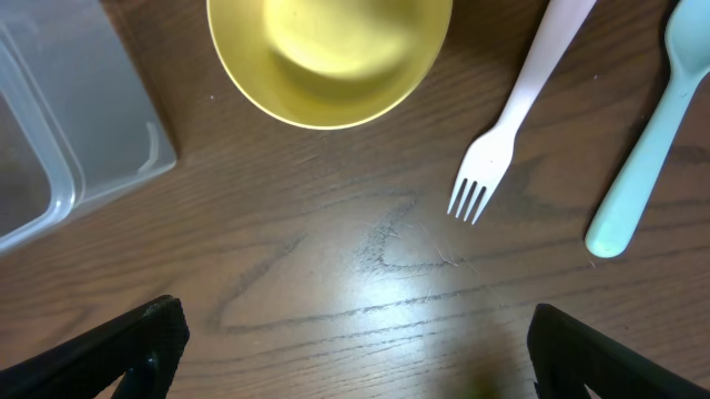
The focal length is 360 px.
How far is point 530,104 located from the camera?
0.651 feet

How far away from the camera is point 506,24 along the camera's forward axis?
198 millimetres

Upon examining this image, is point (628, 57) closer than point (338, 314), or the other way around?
point (628, 57)

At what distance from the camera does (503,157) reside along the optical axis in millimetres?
211

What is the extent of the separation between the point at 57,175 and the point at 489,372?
27.7cm

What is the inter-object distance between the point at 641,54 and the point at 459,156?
107mm

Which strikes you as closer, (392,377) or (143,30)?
(143,30)

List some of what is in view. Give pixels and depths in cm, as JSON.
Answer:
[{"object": "white fork", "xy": [505, 140], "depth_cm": 20.7}, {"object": "pale-blue spoon", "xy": [642, 166], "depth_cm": 19.9}, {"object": "yellow bowl", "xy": [331, 55], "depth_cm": 21.6}]

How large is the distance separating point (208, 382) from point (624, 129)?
346mm

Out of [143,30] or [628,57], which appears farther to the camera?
[143,30]

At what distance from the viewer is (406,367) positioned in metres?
0.26

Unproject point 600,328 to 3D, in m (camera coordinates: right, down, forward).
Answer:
(0.161, 0.084, 0.230)

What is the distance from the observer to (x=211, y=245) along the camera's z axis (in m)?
0.26

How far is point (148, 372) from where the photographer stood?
0.08 meters

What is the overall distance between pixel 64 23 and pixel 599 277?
1.107 feet

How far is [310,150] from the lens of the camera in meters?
0.23

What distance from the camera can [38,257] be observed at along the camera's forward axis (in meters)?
0.29

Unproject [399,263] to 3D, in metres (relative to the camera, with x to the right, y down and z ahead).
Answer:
(0.032, 0.044, 0.243)
